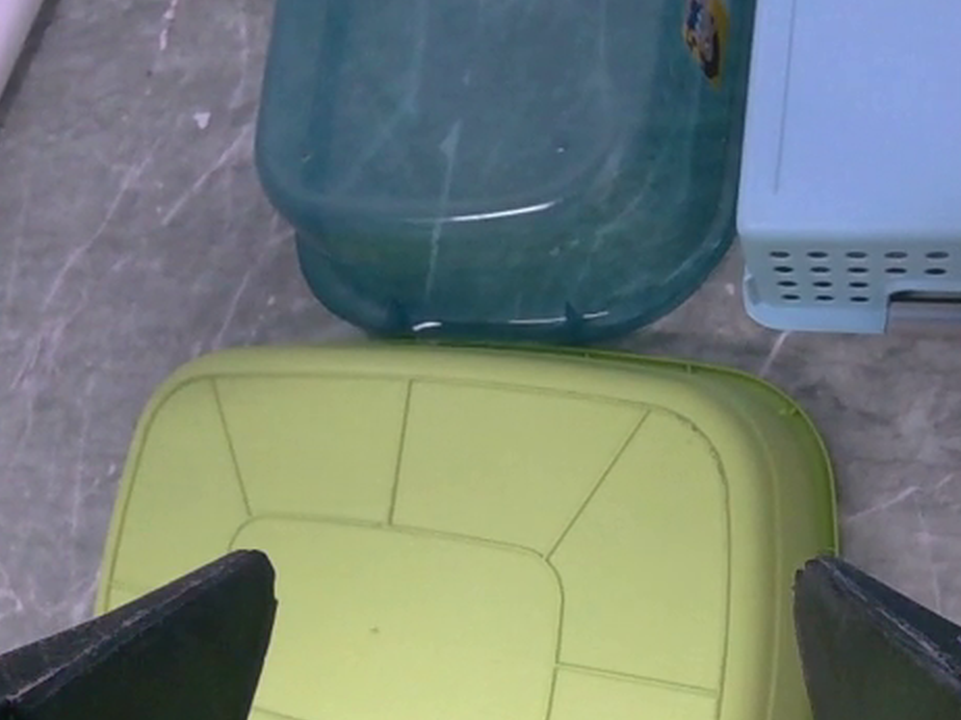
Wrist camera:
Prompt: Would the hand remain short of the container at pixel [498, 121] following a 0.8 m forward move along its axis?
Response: No

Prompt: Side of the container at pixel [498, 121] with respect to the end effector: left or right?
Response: Left

